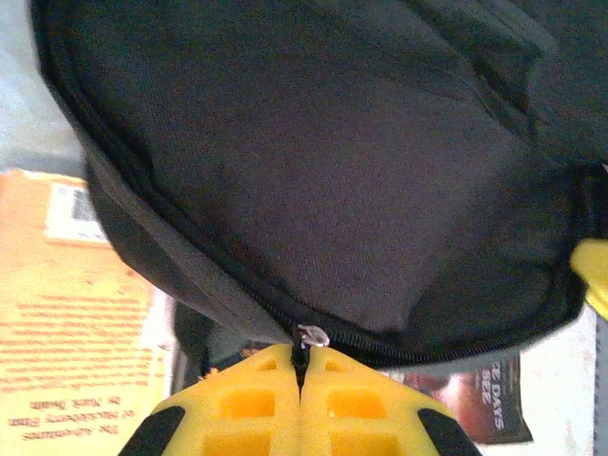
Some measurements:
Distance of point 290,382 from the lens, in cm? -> 7.2 centimetres or so.
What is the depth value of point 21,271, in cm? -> Roughly 20.7 centimetres from the viewpoint.
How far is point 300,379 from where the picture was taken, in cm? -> The depth is 7.5 centimetres.
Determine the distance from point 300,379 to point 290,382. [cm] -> Around 0.3 centimetres, point to point.
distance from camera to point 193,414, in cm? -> About 6.1 centimetres.
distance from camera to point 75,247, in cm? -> Estimated at 21.9 centimetres.
